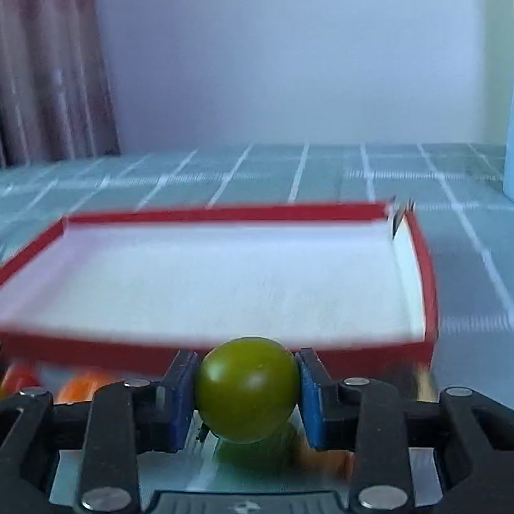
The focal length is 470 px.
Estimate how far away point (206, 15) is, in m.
1.205
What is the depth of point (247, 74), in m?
1.231
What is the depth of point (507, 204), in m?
0.458
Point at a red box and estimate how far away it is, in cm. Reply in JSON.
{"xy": [424, 263], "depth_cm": 30.0}
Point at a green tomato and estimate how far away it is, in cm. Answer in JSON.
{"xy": [248, 389], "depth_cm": 11.5}
